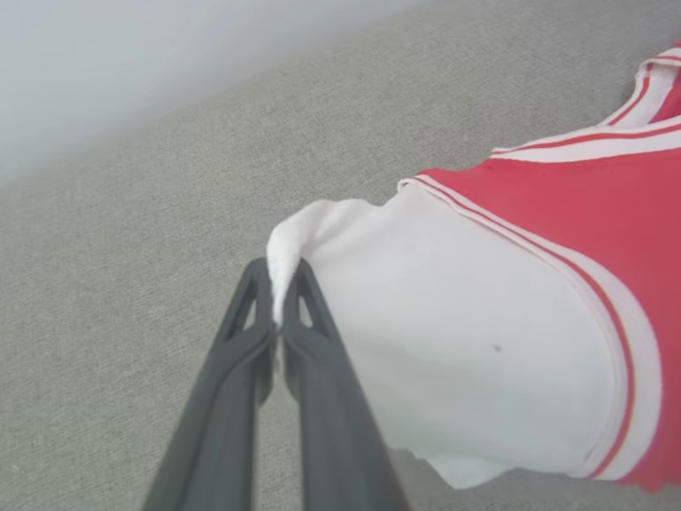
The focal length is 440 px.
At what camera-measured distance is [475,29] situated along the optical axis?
0.385 meters

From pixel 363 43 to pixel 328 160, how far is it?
0.157m

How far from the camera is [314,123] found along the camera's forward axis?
1.155 ft

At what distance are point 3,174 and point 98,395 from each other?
0.449 meters

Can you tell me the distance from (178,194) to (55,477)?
0.683 feet

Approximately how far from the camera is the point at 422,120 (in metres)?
0.332

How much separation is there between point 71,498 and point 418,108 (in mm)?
351

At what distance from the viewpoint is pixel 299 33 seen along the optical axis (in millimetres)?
551

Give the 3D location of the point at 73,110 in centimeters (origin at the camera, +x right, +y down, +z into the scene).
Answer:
(-33.4, -18.3, 50.7)

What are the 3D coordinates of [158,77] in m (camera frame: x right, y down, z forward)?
(-0.229, -0.226, 0.522)

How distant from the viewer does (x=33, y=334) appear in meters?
0.293

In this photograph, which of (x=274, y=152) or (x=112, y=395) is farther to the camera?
(x=274, y=152)

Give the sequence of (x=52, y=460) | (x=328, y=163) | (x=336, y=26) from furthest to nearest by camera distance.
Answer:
(x=336, y=26), (x=328, y=163), (x=52, y=460)

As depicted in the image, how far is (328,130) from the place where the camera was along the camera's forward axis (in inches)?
13.54

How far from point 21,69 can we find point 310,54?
0.333 meters

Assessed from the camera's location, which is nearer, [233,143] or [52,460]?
[52,460]

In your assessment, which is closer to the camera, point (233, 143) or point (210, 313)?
point (210, 313)

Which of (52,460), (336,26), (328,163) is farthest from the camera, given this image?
(336,26)

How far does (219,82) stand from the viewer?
559 mm

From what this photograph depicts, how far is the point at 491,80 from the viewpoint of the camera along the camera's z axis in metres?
0.343

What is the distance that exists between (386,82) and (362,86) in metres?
0.020

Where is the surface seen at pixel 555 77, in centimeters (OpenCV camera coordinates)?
(16.4, -13.6, 33.5)

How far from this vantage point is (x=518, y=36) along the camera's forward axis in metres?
0.367
